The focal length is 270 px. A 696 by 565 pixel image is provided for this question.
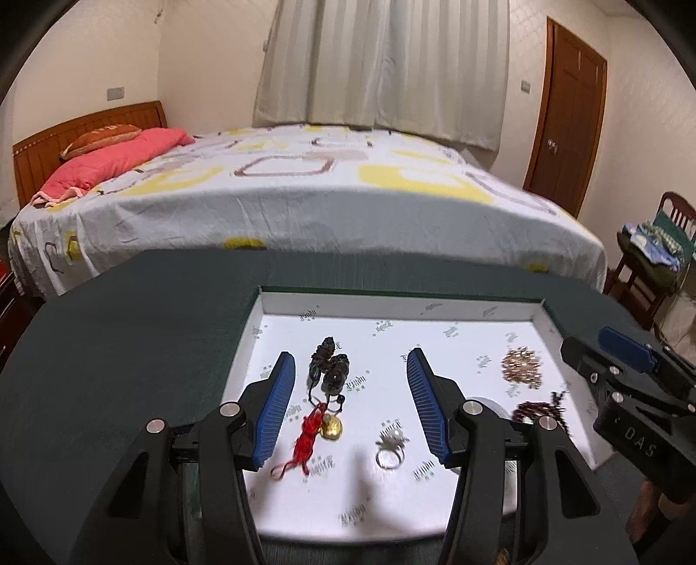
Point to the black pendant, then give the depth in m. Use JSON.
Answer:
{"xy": [332, 372], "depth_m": 0.211}

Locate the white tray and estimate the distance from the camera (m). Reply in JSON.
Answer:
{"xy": [435, 306], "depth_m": 0.269}

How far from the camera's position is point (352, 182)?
43.3 cm

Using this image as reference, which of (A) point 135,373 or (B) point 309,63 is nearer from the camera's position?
(A) point 135,373

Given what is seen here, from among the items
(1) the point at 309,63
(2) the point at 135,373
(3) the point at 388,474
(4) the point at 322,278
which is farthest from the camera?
(1) the point at 309,63

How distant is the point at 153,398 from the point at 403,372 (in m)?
0.23

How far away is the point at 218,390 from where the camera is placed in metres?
0.16

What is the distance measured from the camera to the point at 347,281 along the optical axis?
35.6 centimetres

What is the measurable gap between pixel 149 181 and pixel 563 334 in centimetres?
89.1

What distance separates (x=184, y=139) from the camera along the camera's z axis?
107.7 centimetres

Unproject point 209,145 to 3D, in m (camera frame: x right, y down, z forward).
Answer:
(-0.667, -0.681, 0.979)

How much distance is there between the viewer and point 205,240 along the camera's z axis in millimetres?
423

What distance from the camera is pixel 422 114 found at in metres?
1.39

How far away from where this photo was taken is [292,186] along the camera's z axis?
413 millimetres

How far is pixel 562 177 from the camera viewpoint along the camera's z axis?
1.61 metres

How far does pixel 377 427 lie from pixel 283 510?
0.09m

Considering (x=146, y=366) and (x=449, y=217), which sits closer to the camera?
(x=146, y=366)

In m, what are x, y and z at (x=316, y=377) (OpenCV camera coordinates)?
(-0.029, 0.072, 0.213)

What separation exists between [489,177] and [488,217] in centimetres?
41.5
